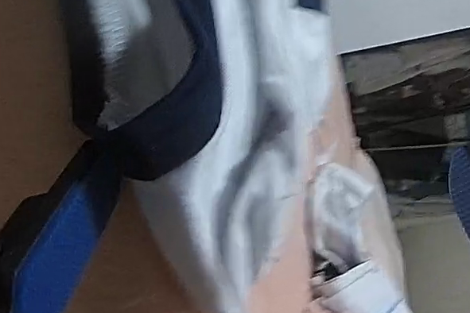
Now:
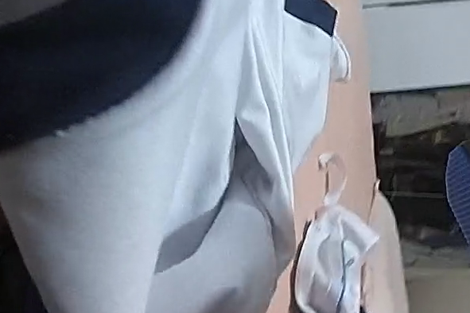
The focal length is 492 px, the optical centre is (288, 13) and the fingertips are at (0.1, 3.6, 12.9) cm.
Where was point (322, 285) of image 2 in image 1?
[334, 230]
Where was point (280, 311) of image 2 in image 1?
[304, 255]
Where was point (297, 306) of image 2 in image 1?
[316, 252]
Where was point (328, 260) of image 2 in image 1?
[335, 208]
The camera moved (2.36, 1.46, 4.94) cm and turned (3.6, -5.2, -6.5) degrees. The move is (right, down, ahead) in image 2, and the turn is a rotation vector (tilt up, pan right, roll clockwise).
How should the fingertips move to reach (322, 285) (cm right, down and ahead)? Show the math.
In image 1: (334, 230)
Lens distortion: too large to triangulate
Depth by eye ≈ 28.6 cm
Right of the camera ≈ 2.2 cm
Down from the camera ≈ 17.9 cm
Offset = (right, down, depth) - fingertips = (2.2, 17.9, 28.6) - (0.1, 3.6, 12.9) = (2.1, 14.3, 15.7) cm
Would closing now pinch that exact spot? no
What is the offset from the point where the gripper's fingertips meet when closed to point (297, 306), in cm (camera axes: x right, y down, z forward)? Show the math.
In image 1: (316, 252)
Lens distortion: noticeable, but triangulation still works here
Without the rotation = (316, 252) rotated by (-3.6, 5.2, 6.5) degrees = (332, 298)
Shift in x = 332 - 297 = 35 px
Pixels from centre = 332 - 288 = 44 px
Depth = (focal length * move right - pixels from centre * move ahead) / shift = (492 * 2.36 - 44 * 4.94) / 35 = (1161.12 - 217.36) / 35 = 943.76 / 35 = 27.0 cm
Right of the camera ≈ 0.6 cm
Down from the camera ≈ 18.5 cm
Offset = (right, down, depth) - fingertips = (0.6, 18.5, 27.0) - (0.1, 3.6, 12.9) = (0.5, 14.9, 14.1) cm
Would closing now pinch that exact spot? no
